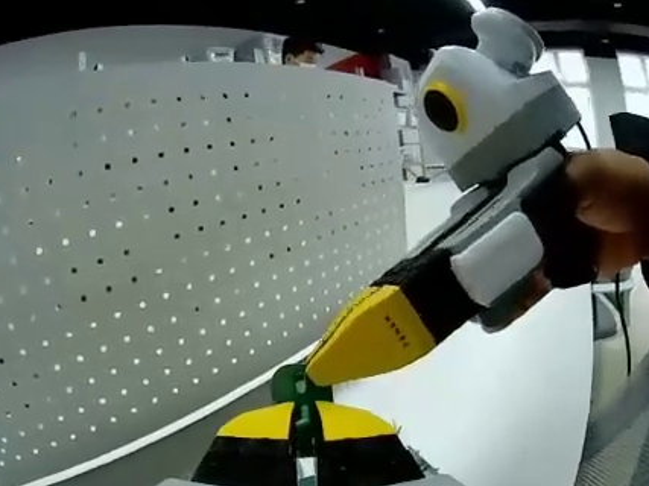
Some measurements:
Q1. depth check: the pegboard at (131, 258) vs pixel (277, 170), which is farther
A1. pixel (277, 170)

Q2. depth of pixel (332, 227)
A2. 0.426 m

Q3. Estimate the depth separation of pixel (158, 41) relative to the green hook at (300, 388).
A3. 2.159 m

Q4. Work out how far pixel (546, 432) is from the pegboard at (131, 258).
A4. 0.428 m

